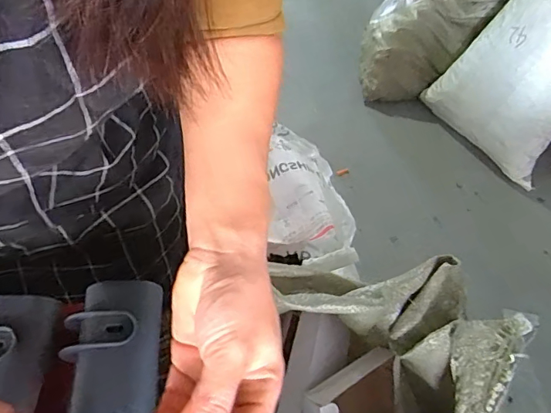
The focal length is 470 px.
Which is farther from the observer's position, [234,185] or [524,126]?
[524,126]

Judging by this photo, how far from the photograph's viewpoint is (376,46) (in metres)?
1.61

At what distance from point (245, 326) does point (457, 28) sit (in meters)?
1.56

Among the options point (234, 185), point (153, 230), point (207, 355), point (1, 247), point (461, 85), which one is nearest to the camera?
point (207, 355)

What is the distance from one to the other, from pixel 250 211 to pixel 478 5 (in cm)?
153.8

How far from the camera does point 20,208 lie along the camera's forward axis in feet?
1.14

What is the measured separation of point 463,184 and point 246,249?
1.37m

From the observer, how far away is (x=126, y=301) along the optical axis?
0.37 m

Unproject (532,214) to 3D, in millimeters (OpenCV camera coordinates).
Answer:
(846, 27, 1492)

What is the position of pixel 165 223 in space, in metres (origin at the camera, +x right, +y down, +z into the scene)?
(-0.112, 0.016, 0.497)

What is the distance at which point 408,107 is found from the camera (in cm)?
156.6

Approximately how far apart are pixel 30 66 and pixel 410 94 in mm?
1535

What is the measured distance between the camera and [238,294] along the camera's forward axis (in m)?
0.26

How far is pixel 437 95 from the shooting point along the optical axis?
151.4 cm

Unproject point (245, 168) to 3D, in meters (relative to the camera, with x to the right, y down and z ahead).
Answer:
(-0.018, -0.024, 0.295)

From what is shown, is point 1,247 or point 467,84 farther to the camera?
point 467,84

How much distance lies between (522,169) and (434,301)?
3.732 feet

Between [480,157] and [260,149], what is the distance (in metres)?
1.38

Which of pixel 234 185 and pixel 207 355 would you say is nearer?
pixel 207 355

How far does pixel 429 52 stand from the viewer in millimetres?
1539

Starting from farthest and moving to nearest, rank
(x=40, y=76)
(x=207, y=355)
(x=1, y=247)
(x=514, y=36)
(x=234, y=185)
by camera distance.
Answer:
1. (x=514, y=36)
2. (x=1, y=247)
3. (x=234, y=185)
4. (x=207, y=355)
5. (x=40, y=76)

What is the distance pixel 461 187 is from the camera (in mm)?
1498

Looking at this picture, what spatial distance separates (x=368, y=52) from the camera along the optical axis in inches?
64.36
